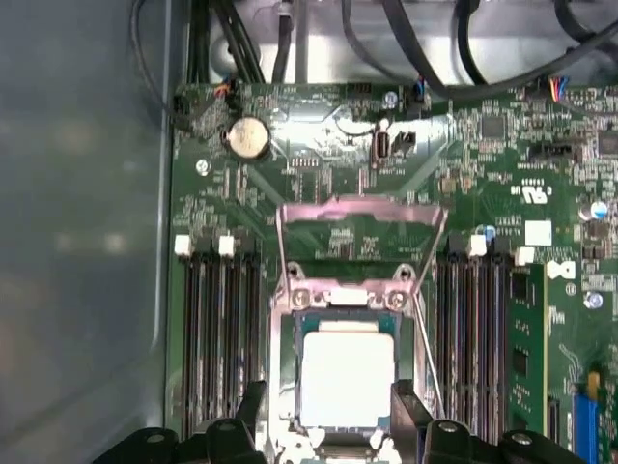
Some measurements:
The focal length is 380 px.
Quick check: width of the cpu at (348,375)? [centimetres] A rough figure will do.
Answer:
roughly 4 cm
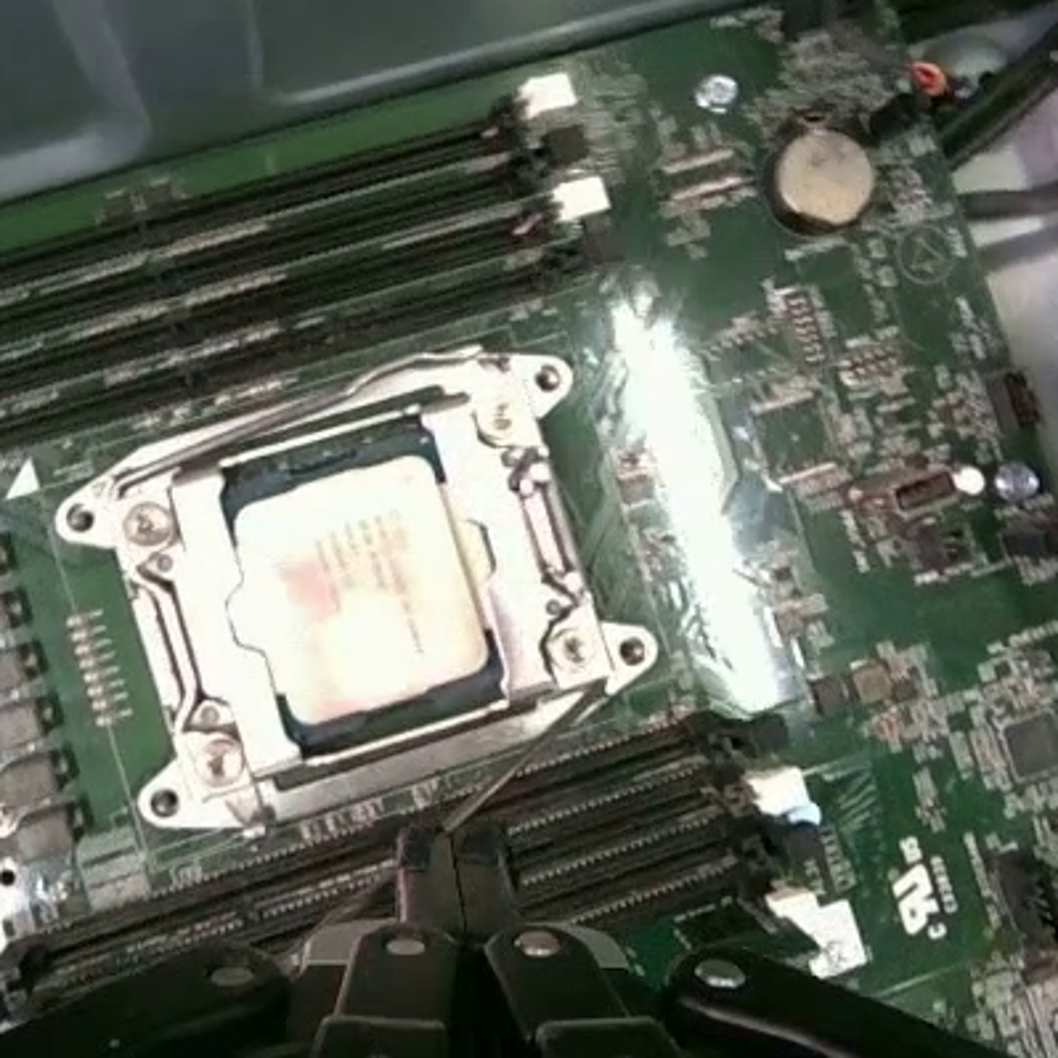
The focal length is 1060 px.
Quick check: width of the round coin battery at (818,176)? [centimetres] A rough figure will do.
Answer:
roughly 2 cm
